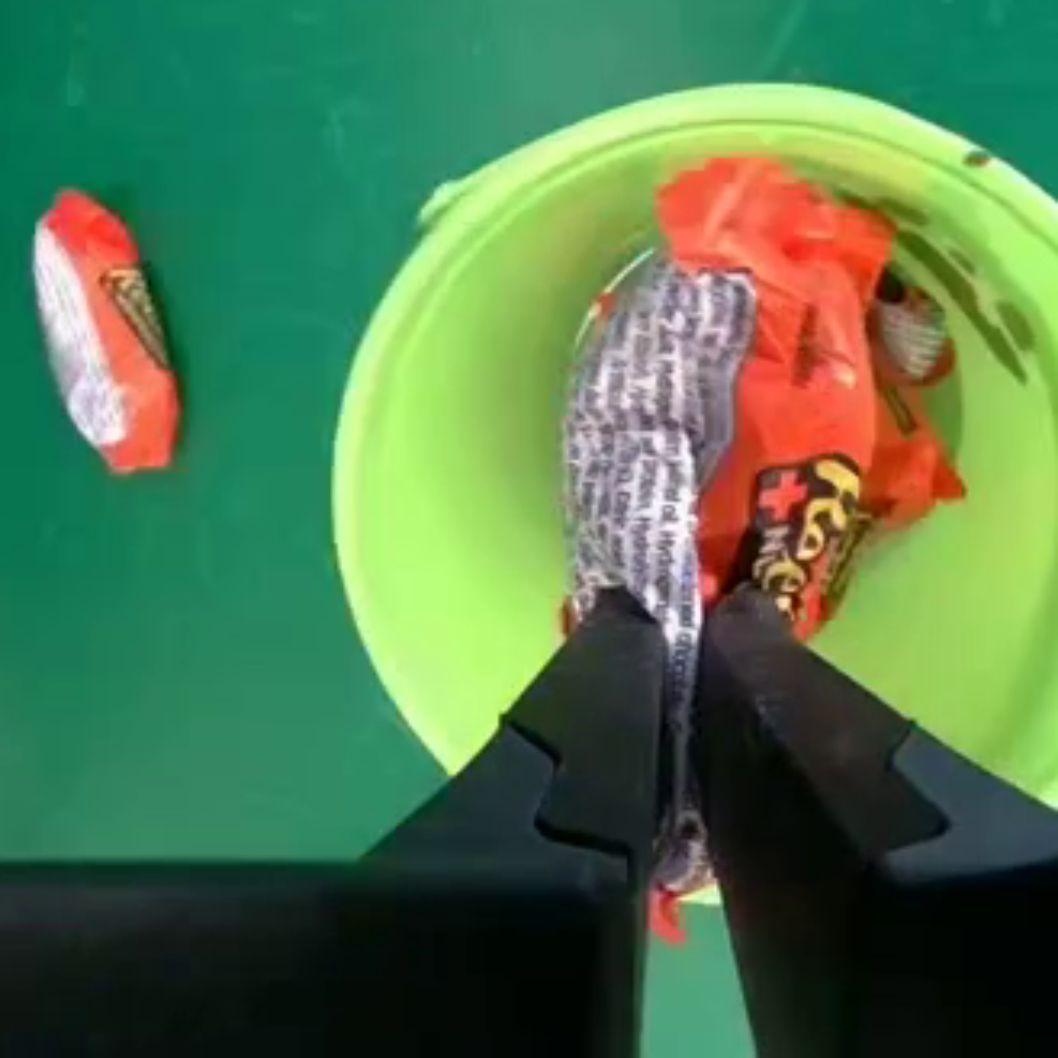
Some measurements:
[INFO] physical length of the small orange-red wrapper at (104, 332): 0.083 m.
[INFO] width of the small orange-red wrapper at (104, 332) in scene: 0.032 m.
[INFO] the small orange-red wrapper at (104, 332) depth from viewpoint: 0.303 m.
